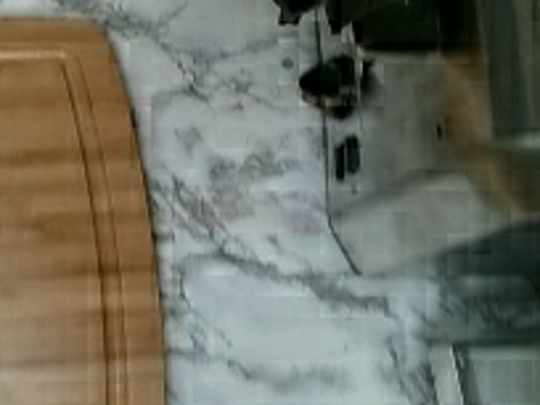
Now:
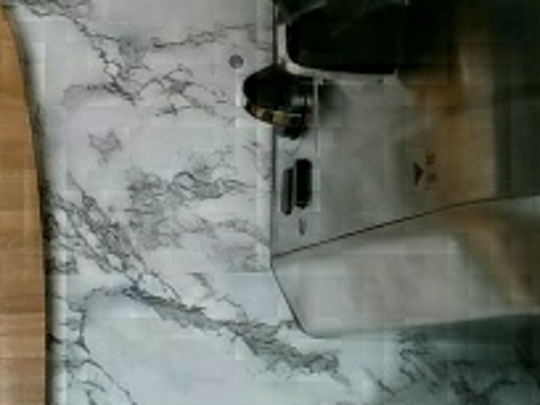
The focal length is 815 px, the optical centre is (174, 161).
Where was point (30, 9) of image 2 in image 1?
[121, 33]
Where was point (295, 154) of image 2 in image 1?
[343, 132]
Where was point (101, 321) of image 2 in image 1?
[197, 279]
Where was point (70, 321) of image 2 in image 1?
[172, 280]
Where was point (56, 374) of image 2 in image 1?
[166, 322]
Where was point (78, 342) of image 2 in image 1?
[180, 296]
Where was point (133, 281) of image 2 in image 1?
[219, 246]
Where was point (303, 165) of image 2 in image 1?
[351, 140]
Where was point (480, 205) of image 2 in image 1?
[483, 146]
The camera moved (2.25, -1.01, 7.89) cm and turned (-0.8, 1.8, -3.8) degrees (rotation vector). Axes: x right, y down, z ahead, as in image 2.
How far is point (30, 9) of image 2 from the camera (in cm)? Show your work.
In image 1: (121, 33)
Lens distortion: small
Without the rotation = (121, 33) rotated by (0.8, -1.8, 3.8) degrees = (104, 17)
Disparity in x = 104 - 30 = 74 px
Pixels from centre = 104 - 174 = -70 px
Depth = (focal length * move right - pixels from centre * move ahead) / disparity = (815 * 2.25 - (-70) * 7.89) / 74 = (1833.75 - (-552.3)) / 74 = 2386.05 / 74 = 32.2 cm
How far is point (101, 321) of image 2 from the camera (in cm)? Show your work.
In image 1: (197, 279)
Lens distortion: small
Without the rotation = (197, 279) rotated by (0.8, -1.8, 3.8) degrees = (164, 268)
Disparity in x = 164 - 101 = 63 px
Pixels from centre = 164 - 174 = -10 px
Depth = (focal length * move right - pixels from centre * move ahead) / disparity = (815 * 2.25 - (-10) * 7.89) / 63 = (1833.75 - (-78.9)) / 63 = 1912.65 / 63 = 30.4 cm
